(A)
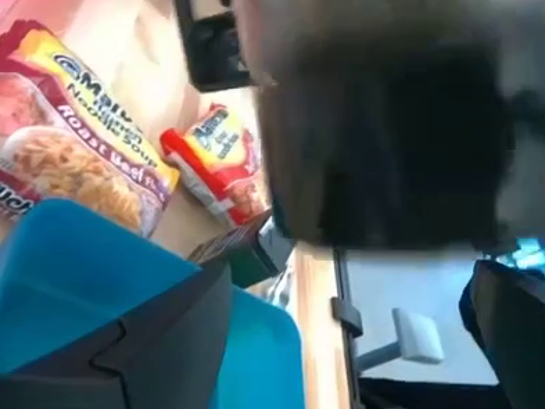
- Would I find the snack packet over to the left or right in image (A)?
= left
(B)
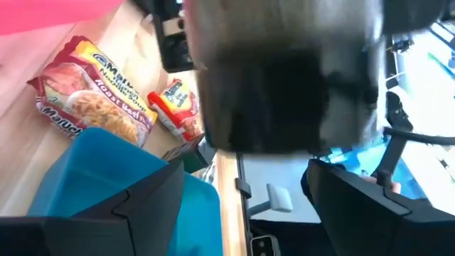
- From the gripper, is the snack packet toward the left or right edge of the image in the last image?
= left
